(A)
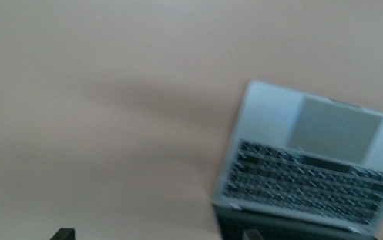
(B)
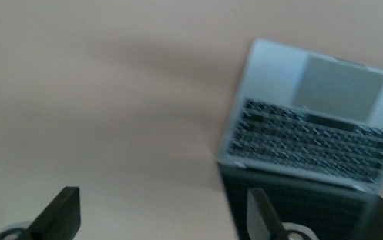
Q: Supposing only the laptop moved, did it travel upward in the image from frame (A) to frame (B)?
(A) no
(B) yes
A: (B) yes
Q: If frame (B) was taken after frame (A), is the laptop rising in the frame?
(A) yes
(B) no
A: (A) yes
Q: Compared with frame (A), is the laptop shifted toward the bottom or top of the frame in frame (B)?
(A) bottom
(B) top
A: (B) top
